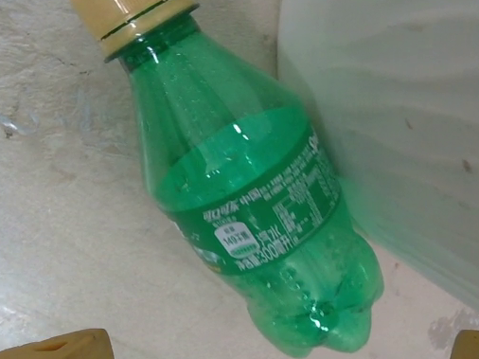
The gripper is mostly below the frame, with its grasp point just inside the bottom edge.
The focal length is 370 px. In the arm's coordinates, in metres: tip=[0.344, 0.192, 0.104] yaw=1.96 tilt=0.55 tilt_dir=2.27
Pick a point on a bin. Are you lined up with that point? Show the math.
Bin: pixel (452, 130)
Going straight down, the gripper lands at: (219, 277)
Gap right in the picture ≈ 0.037 m
Gap up in the picture ≈ 0.053 m
Picture right, in the arm's axes = (cos(yaw), sin(yaw)) = (cos(1.96), sin(1.96)) = (-0.379, 0.925)
Picture up, in the arm's axes = (-sin(yaw), cos(yaw)) = (-0.925, -0.379)
Move = gap right × picture right + gap up × picture up = 0.037 × (-0.379, 0.925) + 0.053 × (-0.925, -0.379) = (-0.063, 0.014) m
Target = tip + move = (0.344, 0.192) + (-0.063, 0.014) = (0.281, 0.206) m
Distance to move = √((-0.063)² + 0.014²) = 0.065 m
Lined up (within 0.02 m)? 0.065 ≥ 0.02, so no
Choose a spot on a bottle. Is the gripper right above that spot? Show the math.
Bottle: pixel (254, 206)
Going straight down, the gripper lands at: (219, 277)
Gap right in the picture ≈ 0.006 m
Gap up in the picture ≈ 0.029 m
Picture right, in the arm's axes = (cos(yaw), sin(yaw)) = (cos(1.96), sin(1.96)) = (-0.379, 0.925)
Picture up, in the arm's axes = (-sin(yaw), cos(yaw)) = (-0.925, -0.379)
Move = gap right × picture right + gap up × picture up = 0.006 × (-0.379, 0.925) + 0.029 × (-0.925, -0.379) = (-0.029, -0.005) m
Target = tip + move = (0.344, 0.192) + (-0.029, -0.005) = (0.315, 0.187) m
Distance to move = √((-0.029)² + (-0.005)²) = 0.029 m
Lined up (within 0.02 m)? 0.029 ≥ 0.02, so no
